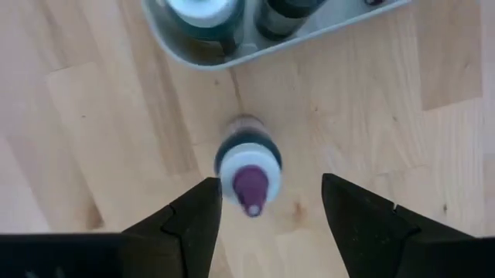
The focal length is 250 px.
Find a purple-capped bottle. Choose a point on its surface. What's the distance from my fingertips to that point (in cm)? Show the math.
Where the fingertips would meet: pixel (273, 182), depth ≈ 10.9 cm
Purple-capped bottle: pixel (248, 158), depth ≈ 10.8 cm
Forward = object depth - fingertip depth = 10.8 - 10.9 = -0.1 cm
Right of the fingertips ≈ -1.1 cm
Down from the fingertips ≈ -1.0 cm
Distance = √(forward² + right² + down²) = √((-0.1)² + (-1.1)² + (-1.0)²) = 1.5 cm
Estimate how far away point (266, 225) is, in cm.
21.8
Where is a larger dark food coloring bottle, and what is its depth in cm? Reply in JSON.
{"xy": [199, 11], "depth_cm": 9.3}
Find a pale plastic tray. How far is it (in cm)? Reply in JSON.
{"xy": [341, 12], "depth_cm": 18.2}
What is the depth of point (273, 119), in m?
0.20
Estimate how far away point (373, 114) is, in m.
0.20
